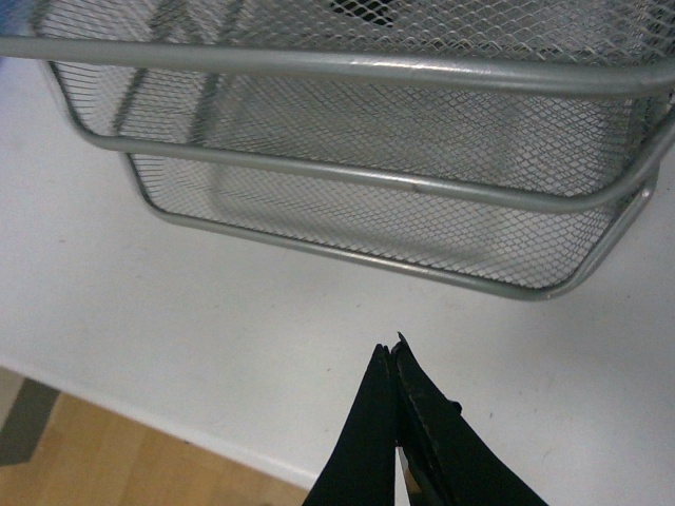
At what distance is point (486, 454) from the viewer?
66 mm

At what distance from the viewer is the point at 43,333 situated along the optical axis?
280 millimetres

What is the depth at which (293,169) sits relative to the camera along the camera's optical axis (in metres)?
0.167

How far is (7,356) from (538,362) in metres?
0.330

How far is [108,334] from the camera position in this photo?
26.5 centimetres

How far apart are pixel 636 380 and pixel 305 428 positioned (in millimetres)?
159

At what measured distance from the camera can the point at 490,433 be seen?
196mm

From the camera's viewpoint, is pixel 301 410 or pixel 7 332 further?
pixel 7 332

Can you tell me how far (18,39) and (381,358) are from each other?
0.161 metres

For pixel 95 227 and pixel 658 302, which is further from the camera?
pixel 95 227

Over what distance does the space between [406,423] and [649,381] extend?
165 mm

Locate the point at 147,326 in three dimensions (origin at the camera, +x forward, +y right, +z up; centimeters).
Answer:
(25.9, -11.8, -4.2)

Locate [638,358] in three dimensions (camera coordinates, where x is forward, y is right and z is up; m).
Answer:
(0.188, 0.136, -0.046)

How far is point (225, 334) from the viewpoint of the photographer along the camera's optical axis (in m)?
0.245

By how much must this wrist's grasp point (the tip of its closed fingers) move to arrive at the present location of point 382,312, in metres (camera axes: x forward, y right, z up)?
(0.123, 0.016, -0.006)

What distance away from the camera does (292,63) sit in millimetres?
119

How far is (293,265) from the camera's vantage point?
24.3cm

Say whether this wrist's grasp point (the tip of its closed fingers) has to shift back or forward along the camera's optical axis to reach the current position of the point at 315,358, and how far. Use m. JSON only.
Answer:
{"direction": "forward", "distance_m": 0.127}

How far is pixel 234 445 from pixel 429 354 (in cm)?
11.7

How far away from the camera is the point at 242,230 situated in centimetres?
25.3

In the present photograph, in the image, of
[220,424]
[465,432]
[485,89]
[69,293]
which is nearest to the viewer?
[465,432]

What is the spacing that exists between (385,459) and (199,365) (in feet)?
0.659

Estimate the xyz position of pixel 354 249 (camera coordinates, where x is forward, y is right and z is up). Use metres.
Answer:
(0.237, 0.010, 0.005)

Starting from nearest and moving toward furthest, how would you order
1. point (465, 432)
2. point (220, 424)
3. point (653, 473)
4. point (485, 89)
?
point (465, 432)
point (485, 89)
point (653, 473)
point (220, 424)

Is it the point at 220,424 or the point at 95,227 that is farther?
the point at 95,227

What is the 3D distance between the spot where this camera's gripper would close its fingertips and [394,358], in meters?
0.009

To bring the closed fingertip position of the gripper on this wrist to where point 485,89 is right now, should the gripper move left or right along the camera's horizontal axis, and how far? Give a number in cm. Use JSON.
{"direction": "right", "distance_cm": 3.1}
